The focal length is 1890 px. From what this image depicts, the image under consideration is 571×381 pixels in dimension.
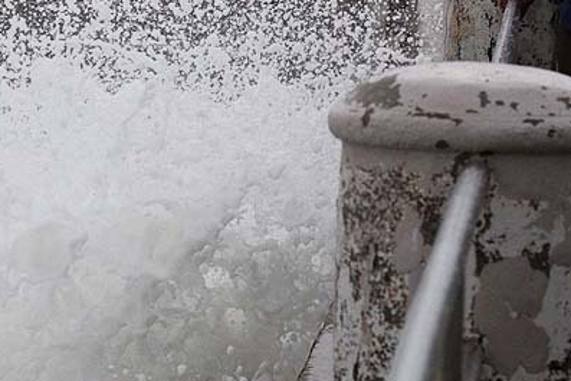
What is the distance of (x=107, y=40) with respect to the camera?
50.5 feet

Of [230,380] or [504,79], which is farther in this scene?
[230,380]

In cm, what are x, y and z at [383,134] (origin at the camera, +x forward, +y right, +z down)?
(253, 13, -8)

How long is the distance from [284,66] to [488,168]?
9.53 meters

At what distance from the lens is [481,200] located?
2.48m

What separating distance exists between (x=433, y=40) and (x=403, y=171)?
5554mm

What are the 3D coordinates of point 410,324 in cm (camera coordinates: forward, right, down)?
(188, 12, 13)

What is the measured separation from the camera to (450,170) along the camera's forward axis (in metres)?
2.54

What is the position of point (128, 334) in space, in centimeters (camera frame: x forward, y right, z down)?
(600, -50, 45)

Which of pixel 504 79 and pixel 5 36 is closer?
pixel 504 79

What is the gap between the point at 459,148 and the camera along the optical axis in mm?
2524

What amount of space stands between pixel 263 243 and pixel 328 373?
2403 mm

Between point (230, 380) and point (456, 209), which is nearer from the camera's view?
point (456, 209)

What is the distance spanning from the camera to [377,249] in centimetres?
262

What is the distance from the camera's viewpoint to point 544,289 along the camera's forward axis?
263cm

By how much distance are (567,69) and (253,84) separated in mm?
5942

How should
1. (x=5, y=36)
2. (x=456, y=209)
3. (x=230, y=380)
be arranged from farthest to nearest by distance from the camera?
(x=5, y=36) → (x=230, y=380) → (x=456, y=209)

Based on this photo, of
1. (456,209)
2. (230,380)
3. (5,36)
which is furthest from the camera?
(5,36)

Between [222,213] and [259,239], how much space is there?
23cm

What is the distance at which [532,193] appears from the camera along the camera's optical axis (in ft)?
8.51

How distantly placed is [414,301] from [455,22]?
141 inches

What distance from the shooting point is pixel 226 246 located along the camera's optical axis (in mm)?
6730

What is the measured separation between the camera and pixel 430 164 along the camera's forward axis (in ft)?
8.34
